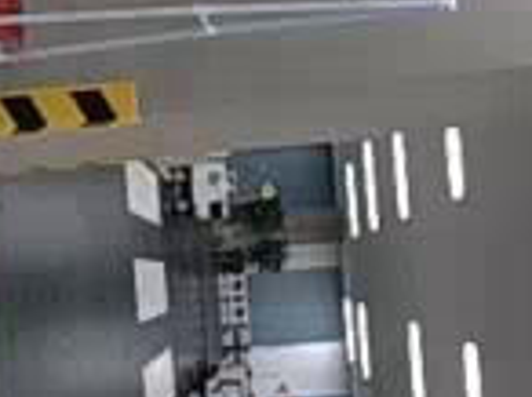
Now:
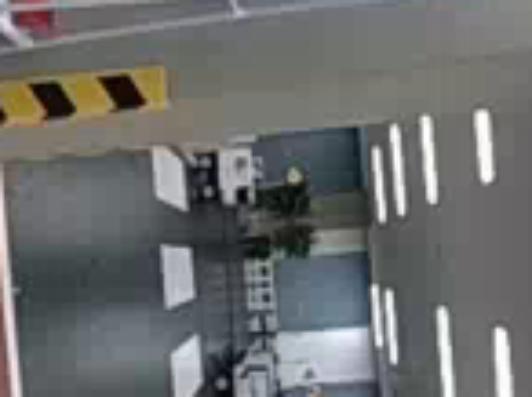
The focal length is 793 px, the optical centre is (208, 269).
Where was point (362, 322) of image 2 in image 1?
[334, 336]
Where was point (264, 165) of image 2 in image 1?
[237, 180]
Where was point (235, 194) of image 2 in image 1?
[208, 209]
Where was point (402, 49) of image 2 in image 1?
[371, 67]
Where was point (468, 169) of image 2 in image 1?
[439, 186]
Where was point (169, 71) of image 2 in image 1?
[140, 86]
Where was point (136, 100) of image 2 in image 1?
[107, 114]
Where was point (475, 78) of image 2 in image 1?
[444, 97]
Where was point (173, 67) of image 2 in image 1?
[144, 82]
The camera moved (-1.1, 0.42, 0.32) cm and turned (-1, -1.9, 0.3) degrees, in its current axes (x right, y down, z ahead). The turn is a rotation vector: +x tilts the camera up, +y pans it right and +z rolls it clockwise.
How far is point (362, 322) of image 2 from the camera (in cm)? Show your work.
In image 1: (334, 336)
Lens distortion: small
Without the rotation = (334, 336) rotated by (1, 1.9, -0.3) degrees = (361, 322)
Disparity in x = 361 - 362 = -1 px, too small to triangulate
Depth ≈ 907.3 cm
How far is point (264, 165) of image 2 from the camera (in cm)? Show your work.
In image 1: (237, 180)
Lens distortion: small
Without the rotation = (237, 180) rotated by (1, 1.9, -0.3) degrees = (263, 166)
Disparity in x = 263 - 264 = -1 px, too small to triangulate
Depth ≈ 924.5 cm
